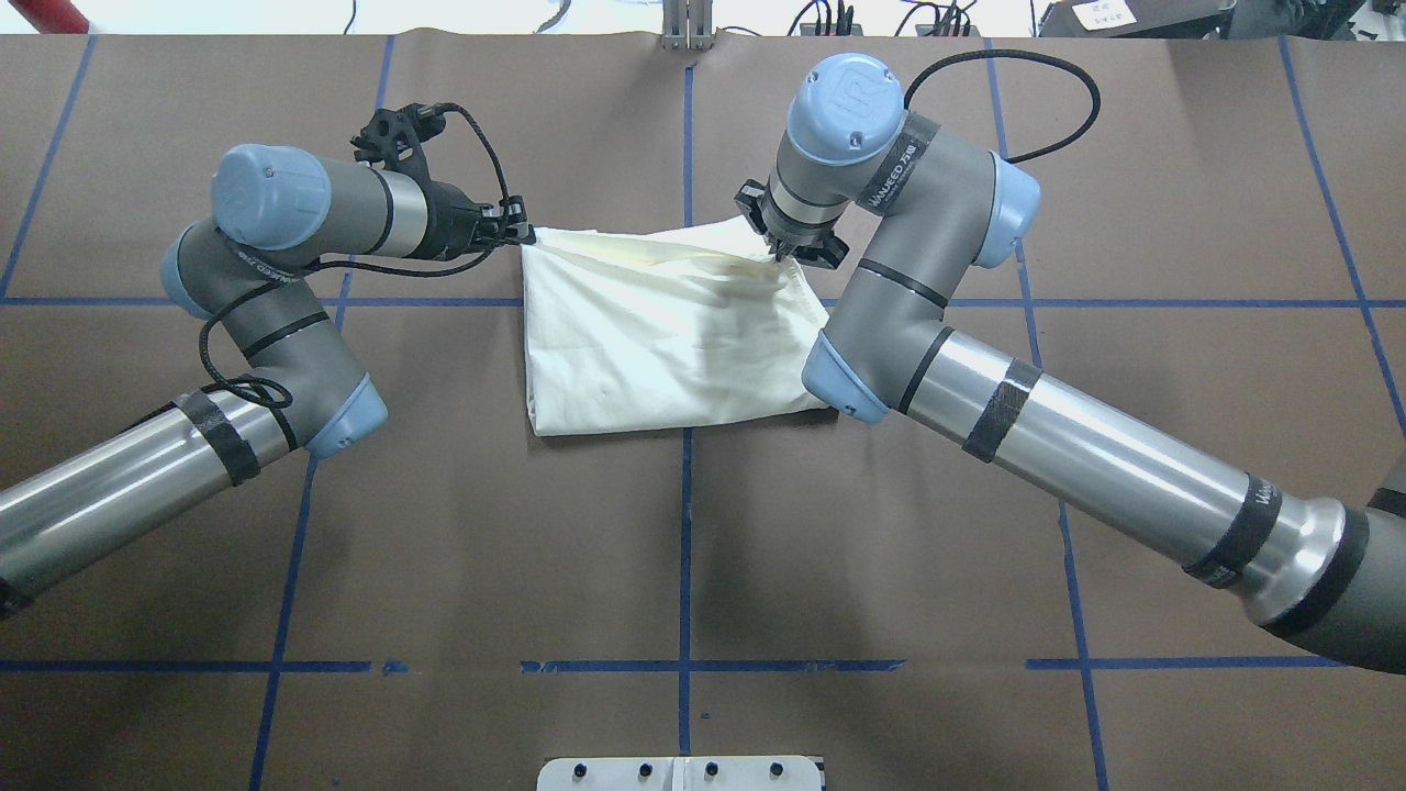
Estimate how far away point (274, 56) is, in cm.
102.3
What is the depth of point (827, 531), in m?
0.805
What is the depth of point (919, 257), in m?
0.561
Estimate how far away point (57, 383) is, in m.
0.855
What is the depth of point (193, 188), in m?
0.940
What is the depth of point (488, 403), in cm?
85.5
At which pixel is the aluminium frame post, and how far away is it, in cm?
(687, 24), 99.5 cm
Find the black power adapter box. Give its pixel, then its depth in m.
(1061, 19), 1.122 m
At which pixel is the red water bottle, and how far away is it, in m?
(47, 17), 1.123 m
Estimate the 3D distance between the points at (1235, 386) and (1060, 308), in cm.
20.6
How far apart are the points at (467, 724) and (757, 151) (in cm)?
73.2
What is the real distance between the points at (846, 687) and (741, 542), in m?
0.174
